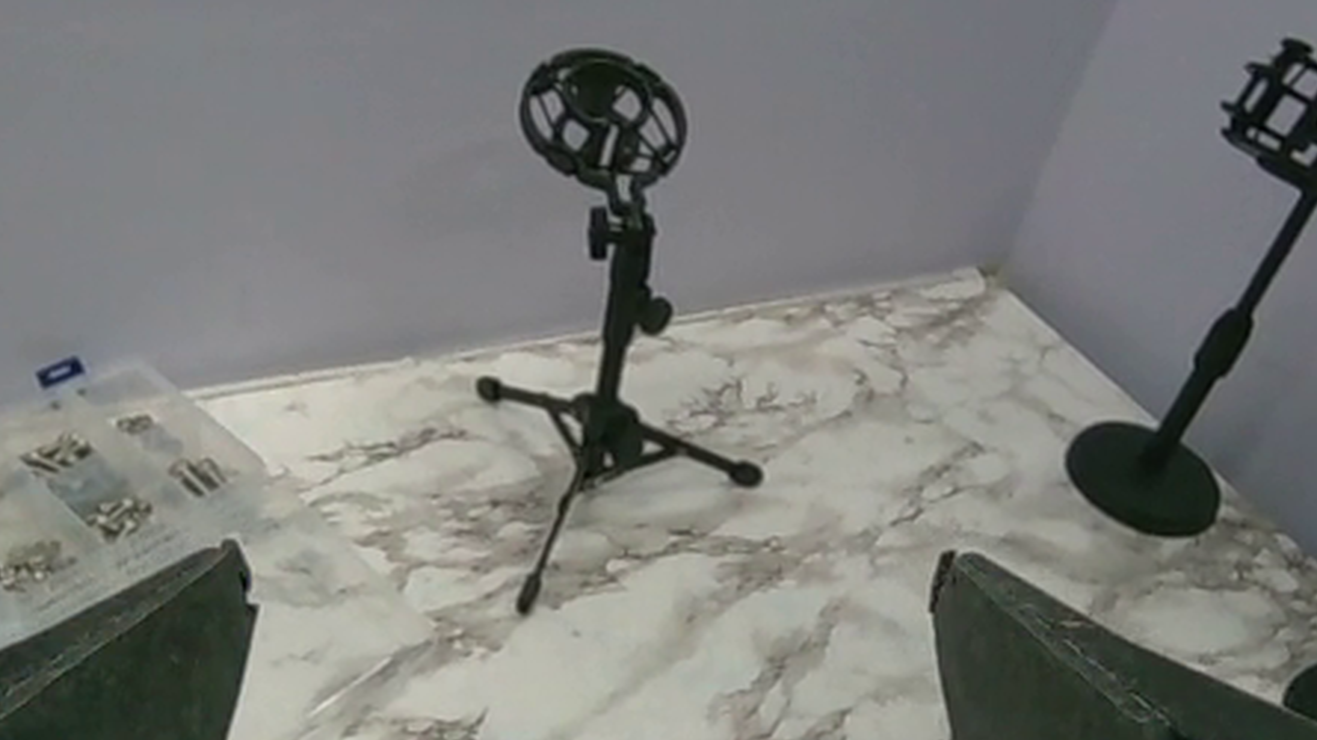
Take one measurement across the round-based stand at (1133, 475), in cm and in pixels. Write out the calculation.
True size: about 10.9 cm
Opposite edges: (1073, 442), (1215, 520)
Apparent size = sqrt((1215 - 1073)^2 + (520 - 442)^2) = 162 px
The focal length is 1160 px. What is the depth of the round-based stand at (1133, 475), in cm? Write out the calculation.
Depth = focal length * true size / apparent size = 1160 * 10.9 / 162 = 78.0 cm
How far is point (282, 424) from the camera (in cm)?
73.3
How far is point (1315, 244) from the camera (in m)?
0.81
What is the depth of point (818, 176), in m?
0.89
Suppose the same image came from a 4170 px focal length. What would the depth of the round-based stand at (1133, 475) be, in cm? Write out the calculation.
Depth = focal length * true size / apparent size = 4170 * 10.9 / 162 = 280.6 cm
